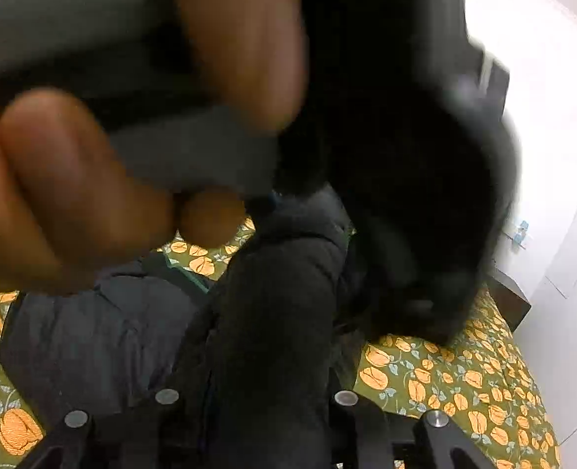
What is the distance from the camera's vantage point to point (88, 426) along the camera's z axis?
6.4 cm

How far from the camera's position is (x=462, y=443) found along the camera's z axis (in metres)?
0.066

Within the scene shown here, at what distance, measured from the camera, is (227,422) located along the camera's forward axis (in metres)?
0.085

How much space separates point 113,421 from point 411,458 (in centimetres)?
10.0

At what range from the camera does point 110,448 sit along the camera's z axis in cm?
6.3

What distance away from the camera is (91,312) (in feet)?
0.903

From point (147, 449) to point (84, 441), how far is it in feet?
0.066

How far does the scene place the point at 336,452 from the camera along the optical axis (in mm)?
81

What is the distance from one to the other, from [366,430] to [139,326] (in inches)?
11.08

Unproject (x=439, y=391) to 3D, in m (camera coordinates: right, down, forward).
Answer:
(0.251, 0.243, 0.399)

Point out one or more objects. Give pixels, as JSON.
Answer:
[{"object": "jacket", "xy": [270, 311]}]

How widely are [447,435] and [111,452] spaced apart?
0.105m

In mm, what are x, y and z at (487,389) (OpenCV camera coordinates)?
(405, 289, 448)

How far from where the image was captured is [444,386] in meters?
0.415

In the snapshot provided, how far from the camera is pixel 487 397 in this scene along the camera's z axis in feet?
1.396
